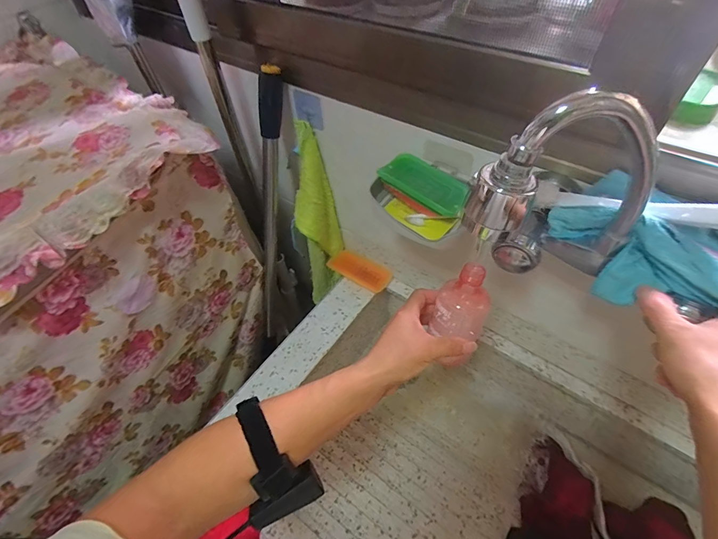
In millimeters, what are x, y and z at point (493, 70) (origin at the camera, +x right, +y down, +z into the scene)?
(299, -443, 799)

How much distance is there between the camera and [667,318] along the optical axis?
0.290 metres

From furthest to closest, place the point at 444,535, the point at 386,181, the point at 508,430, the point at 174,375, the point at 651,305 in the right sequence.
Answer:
the point at 508,430 > the point at 174,375 > the point at 444,535 > the point at 386,181 > the point at 651,305

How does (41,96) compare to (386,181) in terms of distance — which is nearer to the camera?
(386,181)

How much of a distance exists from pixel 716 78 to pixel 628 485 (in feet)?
2.152

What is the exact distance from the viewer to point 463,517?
591 mm

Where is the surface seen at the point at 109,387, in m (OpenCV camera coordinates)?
(-0.370, 0.175, 0.533)

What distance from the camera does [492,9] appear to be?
0.591 metres

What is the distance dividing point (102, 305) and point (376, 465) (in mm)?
504

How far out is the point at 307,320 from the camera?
0.682 m

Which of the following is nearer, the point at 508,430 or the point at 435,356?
the point at 435,356

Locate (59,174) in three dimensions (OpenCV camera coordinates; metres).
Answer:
(-0.374, -0.118, 0.450)

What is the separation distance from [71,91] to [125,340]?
0.421 metres

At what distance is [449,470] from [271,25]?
2.726ft

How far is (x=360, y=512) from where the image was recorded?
1.841 feet

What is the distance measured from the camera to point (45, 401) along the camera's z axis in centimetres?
46.6

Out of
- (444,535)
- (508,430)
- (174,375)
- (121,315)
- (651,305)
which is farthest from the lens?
(508,430)

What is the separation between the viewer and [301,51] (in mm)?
657

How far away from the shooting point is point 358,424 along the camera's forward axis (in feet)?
2.302

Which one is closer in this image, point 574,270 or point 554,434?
point 574,270

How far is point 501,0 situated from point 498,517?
0.847 m

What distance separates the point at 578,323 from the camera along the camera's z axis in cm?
51.1

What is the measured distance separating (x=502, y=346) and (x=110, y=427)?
654 mm
